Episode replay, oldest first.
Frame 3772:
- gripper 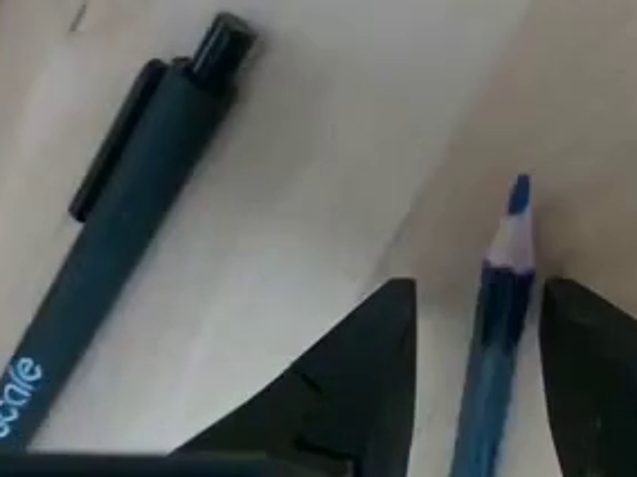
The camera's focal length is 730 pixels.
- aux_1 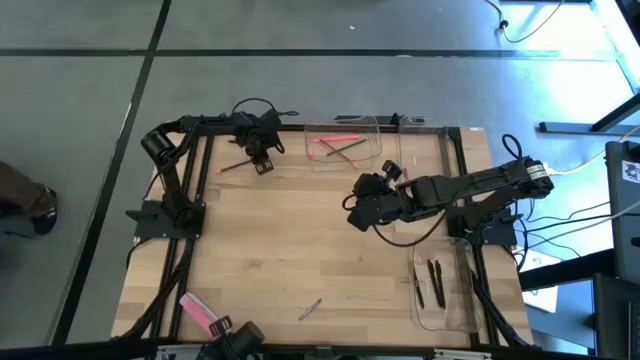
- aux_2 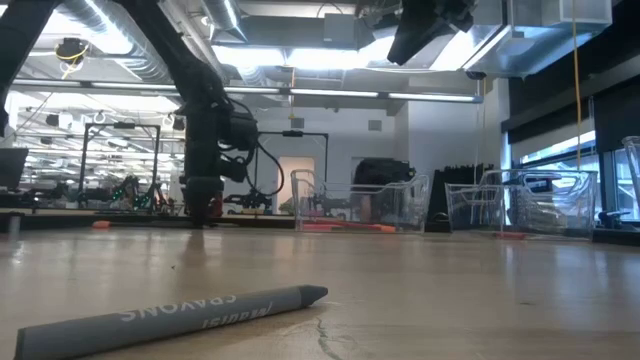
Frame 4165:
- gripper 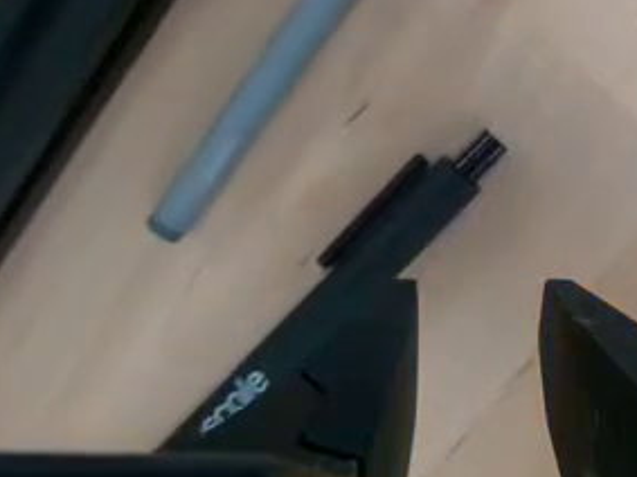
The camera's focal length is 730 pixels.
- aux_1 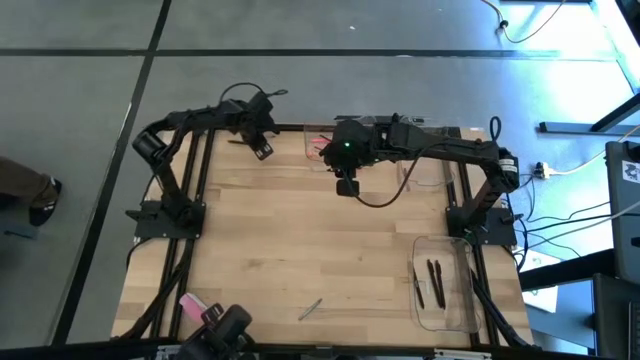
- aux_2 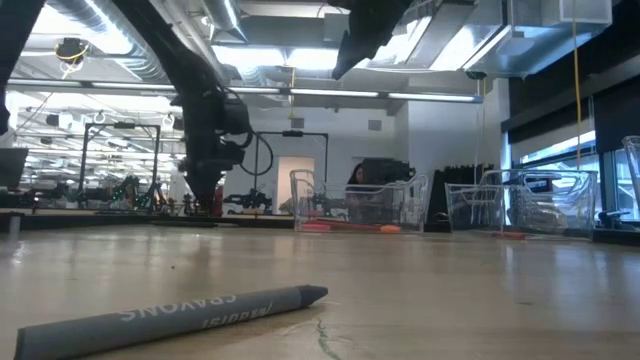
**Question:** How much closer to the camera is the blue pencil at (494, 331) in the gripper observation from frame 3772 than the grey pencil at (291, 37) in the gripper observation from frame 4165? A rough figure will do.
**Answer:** 1 in

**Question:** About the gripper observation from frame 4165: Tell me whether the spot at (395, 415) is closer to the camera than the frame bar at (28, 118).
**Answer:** yes

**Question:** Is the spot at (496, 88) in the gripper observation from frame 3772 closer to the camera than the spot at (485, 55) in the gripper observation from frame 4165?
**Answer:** yes

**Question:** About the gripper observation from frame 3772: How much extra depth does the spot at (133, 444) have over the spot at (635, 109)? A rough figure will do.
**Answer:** 2 in

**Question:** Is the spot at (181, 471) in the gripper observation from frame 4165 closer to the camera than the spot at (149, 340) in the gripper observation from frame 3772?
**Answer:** yes

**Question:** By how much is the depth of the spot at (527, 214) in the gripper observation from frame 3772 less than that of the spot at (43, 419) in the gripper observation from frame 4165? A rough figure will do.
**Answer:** 3 in

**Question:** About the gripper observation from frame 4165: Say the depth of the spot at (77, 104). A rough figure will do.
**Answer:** 6 in

